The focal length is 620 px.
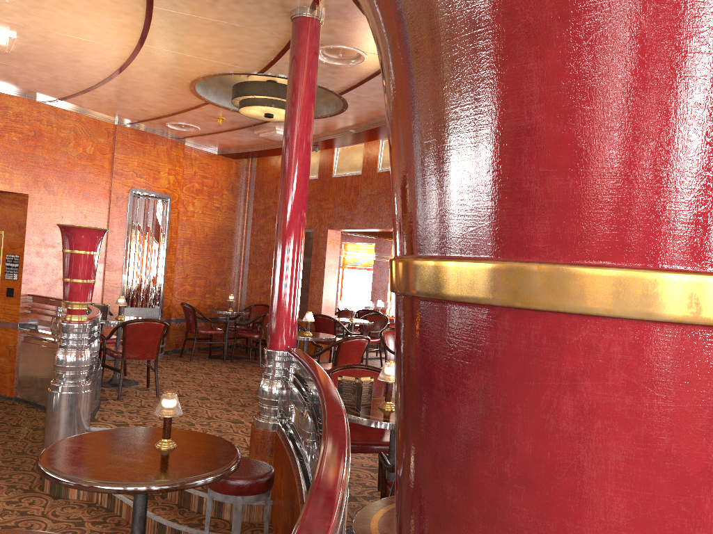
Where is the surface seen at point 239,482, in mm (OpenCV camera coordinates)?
(-584, 1030, 3075)

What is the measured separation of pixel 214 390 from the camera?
6.87 m

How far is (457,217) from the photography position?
30 cm

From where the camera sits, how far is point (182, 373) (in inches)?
306

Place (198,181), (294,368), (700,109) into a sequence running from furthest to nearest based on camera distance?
1. (198,181)
2. (294,368)
3. (700,109)

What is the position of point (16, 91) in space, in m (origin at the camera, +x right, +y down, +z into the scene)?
(-3.91, -2.12, 7.10)

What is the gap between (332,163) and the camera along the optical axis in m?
9.28

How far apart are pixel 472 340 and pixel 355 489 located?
4017 millimetres

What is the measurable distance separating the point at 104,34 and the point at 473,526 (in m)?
5.59

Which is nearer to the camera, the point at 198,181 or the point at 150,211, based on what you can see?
the point at 150,211

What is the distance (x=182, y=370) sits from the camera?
314 inches

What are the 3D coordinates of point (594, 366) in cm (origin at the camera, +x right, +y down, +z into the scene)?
(10, 4, 26)

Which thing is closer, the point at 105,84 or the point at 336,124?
the point at 105,84

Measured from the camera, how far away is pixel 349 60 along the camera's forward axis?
526 centimetres

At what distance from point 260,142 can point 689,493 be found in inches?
354

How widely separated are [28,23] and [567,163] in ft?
18.9

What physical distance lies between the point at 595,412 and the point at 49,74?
716 centimetres

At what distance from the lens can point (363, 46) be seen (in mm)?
4843

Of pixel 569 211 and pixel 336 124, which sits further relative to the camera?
pixel 336 124

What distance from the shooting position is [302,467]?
3.26 metres

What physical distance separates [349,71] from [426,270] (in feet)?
18.0

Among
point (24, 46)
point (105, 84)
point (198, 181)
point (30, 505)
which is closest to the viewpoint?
point (30, 505)

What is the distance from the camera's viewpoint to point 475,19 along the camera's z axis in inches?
11.2
